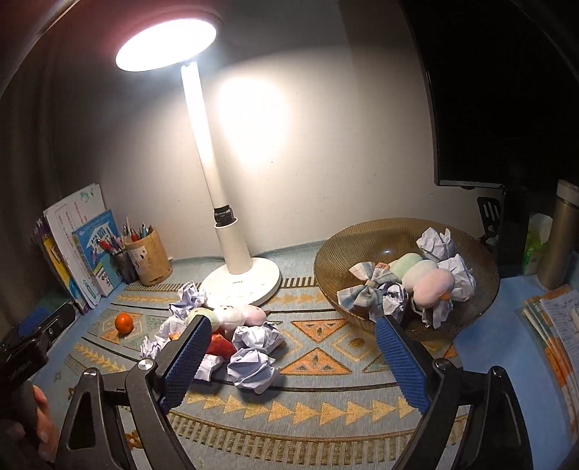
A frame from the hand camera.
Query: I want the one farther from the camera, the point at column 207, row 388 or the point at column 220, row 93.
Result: The point at column 220, row 93 is further away.
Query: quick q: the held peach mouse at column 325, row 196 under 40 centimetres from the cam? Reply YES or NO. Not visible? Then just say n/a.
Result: n/a
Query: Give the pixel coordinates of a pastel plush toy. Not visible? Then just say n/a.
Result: column 232, row 315
